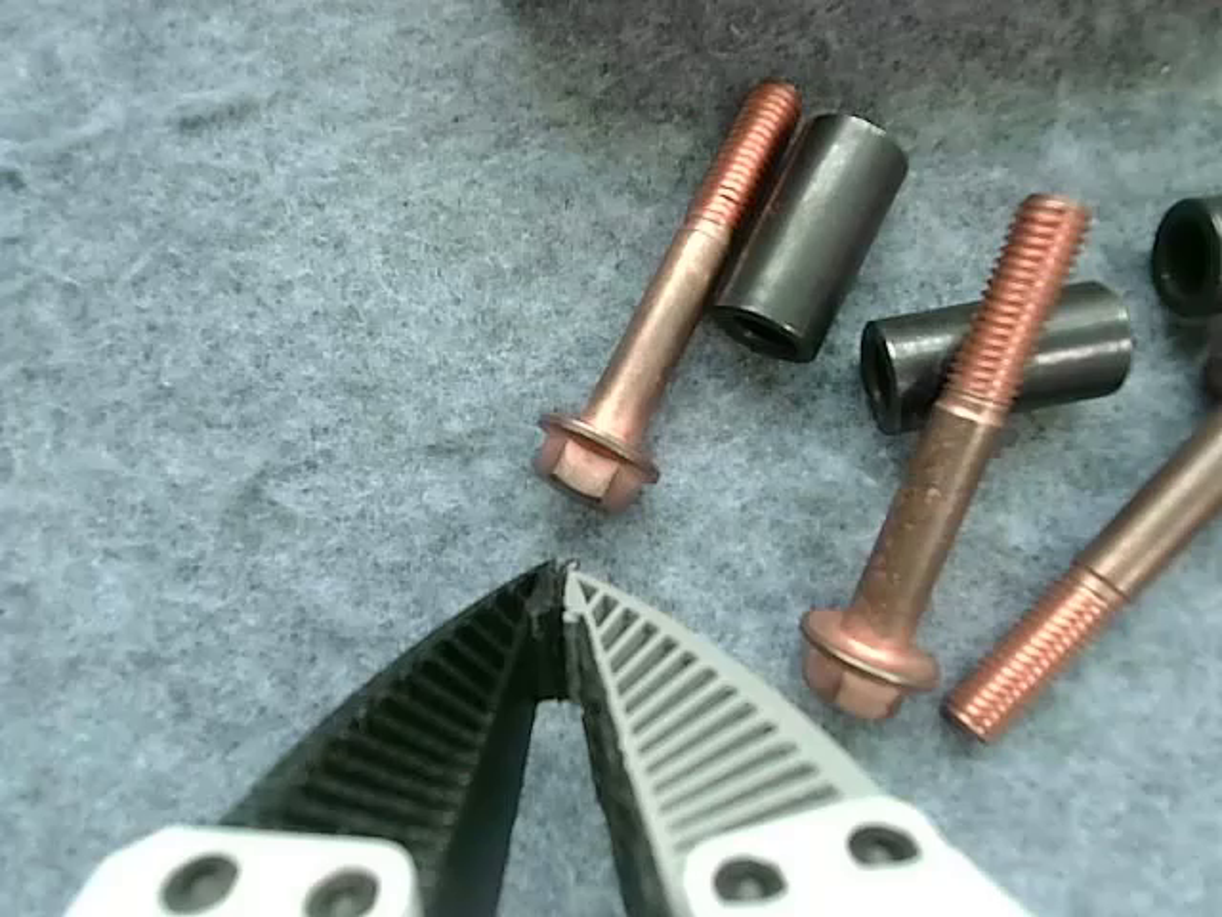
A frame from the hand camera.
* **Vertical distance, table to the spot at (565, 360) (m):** 0.000
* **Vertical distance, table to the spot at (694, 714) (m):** 0.042
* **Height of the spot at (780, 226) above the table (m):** 0.015
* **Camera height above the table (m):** 0.141
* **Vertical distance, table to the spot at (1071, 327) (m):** 0.016
